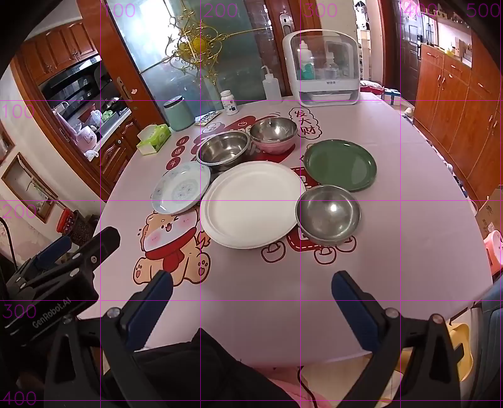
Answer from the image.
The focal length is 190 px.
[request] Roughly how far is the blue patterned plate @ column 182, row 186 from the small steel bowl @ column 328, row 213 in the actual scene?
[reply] 37.5 centimetres
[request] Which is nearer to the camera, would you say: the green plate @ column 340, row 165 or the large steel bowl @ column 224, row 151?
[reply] The green plate
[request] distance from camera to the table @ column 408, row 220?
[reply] 29.8 centimetres
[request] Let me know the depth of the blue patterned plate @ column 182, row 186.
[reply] 49.5 centimetres
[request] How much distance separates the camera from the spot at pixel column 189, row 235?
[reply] 40.6 centimetres
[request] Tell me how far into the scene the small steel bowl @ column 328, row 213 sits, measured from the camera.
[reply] 31.6 centimetres
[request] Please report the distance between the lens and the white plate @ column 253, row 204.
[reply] 41.1 centimetres
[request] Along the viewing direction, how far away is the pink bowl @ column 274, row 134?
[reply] 47.9 centimetres
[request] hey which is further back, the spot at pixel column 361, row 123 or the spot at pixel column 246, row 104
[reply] The spot at pixel column 246, row 104
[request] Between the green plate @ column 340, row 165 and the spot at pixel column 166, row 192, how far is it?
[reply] 45.8 centimetres
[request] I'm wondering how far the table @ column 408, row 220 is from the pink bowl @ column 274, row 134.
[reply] 39.2 centimetres
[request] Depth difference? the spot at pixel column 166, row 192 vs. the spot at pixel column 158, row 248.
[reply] 9.2 centimetres
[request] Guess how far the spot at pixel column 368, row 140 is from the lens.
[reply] 44.3 centimetres
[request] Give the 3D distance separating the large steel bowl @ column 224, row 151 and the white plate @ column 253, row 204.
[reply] 22.2 centimetres
